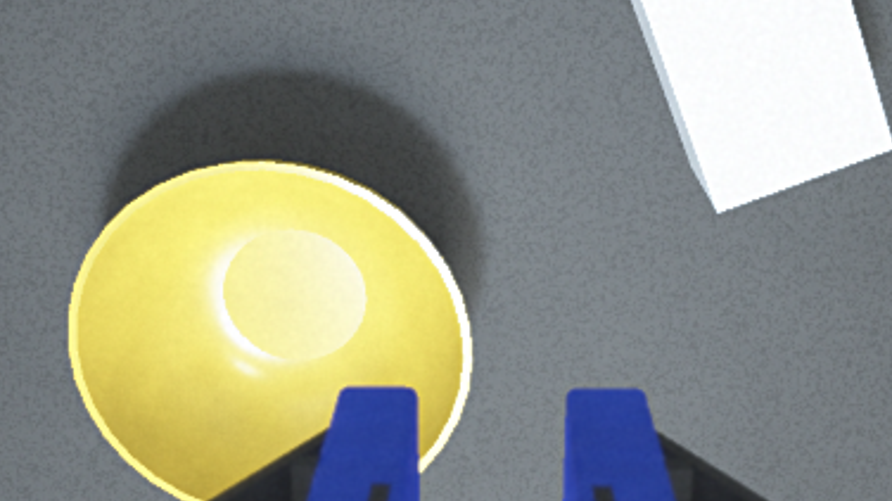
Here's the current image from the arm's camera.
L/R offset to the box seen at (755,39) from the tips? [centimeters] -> From here, 8.6 centimeters to the right.
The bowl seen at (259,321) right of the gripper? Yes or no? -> No.
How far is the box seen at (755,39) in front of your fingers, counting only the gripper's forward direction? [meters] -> About 0.255 meters, forward only.
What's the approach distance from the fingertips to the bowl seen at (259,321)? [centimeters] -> Estimated 30.8 centimeters.
